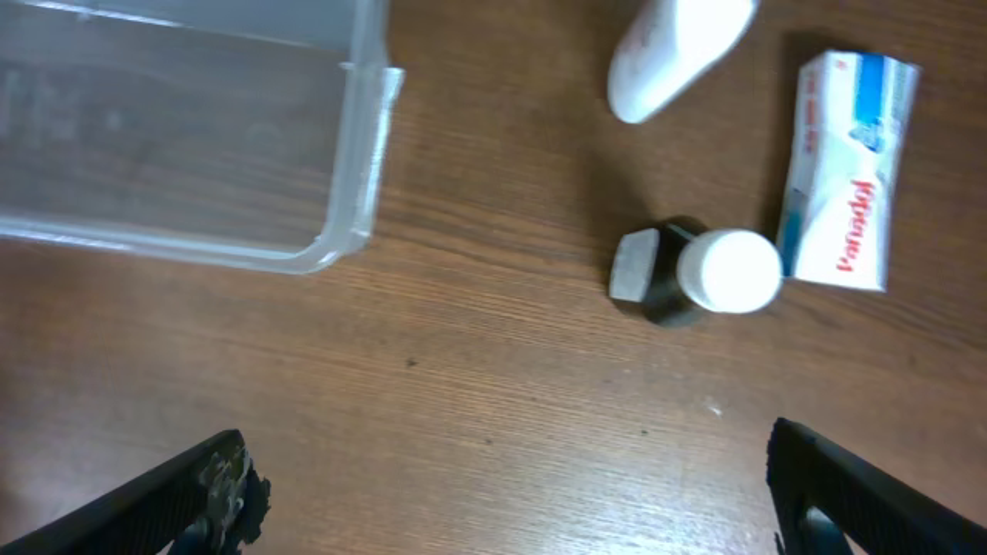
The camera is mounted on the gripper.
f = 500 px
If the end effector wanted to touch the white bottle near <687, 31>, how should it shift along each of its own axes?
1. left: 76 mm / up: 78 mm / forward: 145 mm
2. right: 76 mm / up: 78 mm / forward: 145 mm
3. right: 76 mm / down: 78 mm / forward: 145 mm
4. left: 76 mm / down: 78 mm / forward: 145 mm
2

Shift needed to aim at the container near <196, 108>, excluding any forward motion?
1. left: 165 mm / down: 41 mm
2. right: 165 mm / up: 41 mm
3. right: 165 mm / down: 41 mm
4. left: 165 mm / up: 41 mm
4

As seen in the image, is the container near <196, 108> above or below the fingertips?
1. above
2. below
1

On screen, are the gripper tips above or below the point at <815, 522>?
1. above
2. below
1

